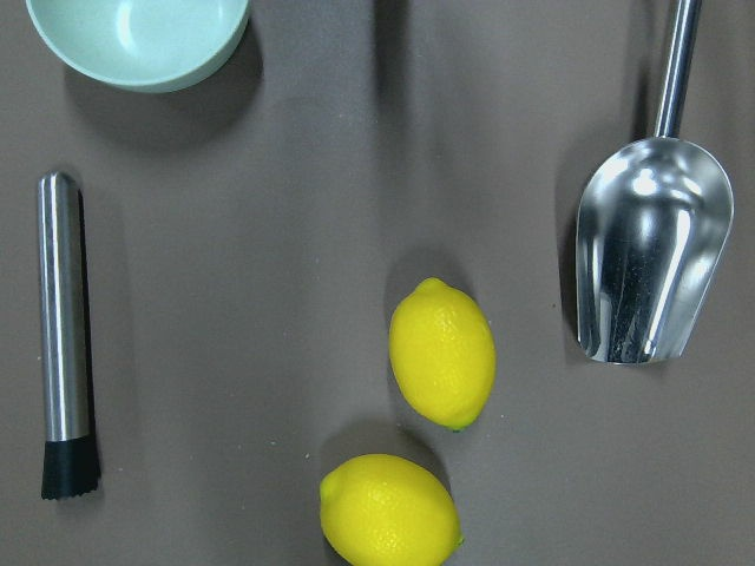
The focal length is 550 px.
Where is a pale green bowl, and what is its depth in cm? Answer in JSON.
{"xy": [145, 46], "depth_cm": 37.0}
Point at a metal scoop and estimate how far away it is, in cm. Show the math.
Location: (656, 206)
Endpoints: (604, 164), (731, 211)
Size in the image = √((731 - 604)² + (211 - 164)²) = 135 px
Real size ≈ 8.7 cm
Depth = focal length · real size / size in the image = 550 · 8.7 / 135 = 35.4 cm
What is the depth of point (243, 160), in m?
0.374
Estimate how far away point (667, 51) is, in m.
0.335
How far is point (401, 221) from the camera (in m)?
0.375
